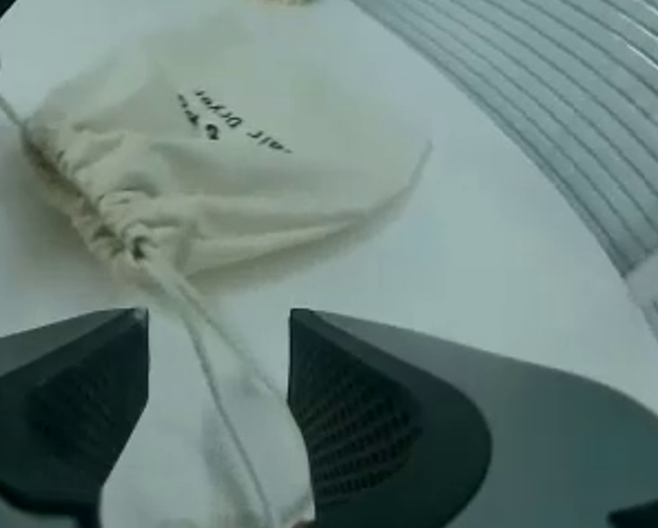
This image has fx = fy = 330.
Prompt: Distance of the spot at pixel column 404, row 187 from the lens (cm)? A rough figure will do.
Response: About 27 cm.

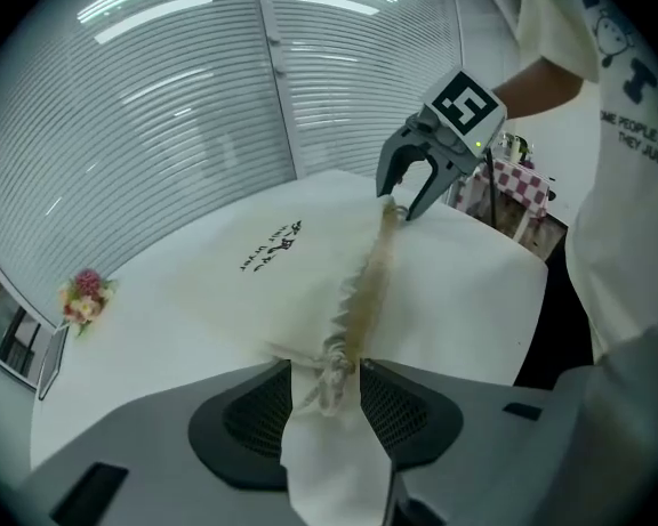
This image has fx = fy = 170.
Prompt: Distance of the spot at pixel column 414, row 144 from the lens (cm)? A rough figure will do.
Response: About 19 cm.

